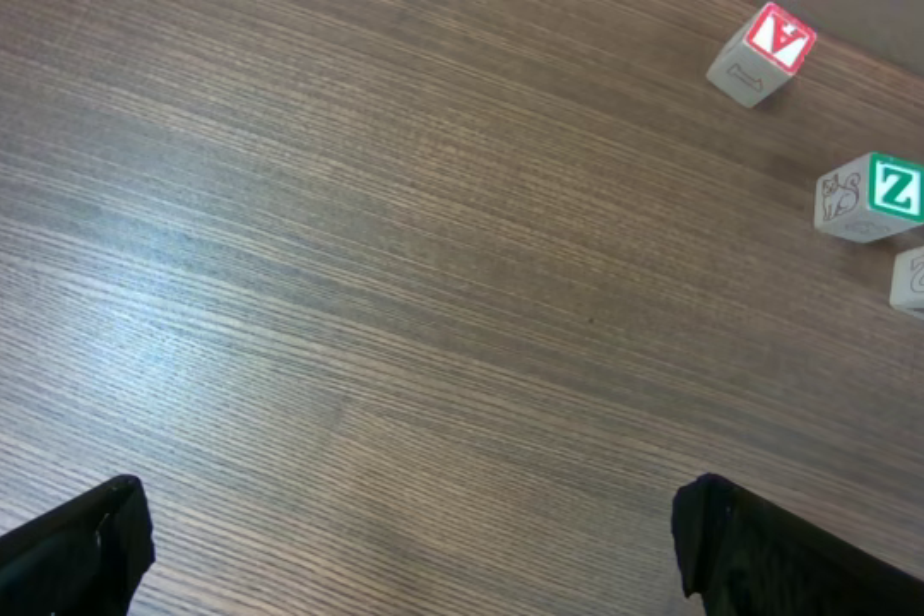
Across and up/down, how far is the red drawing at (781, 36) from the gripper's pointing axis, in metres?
right 0.172 meters and up 0.074 meters
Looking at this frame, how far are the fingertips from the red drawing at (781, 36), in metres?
about 0.292 meters
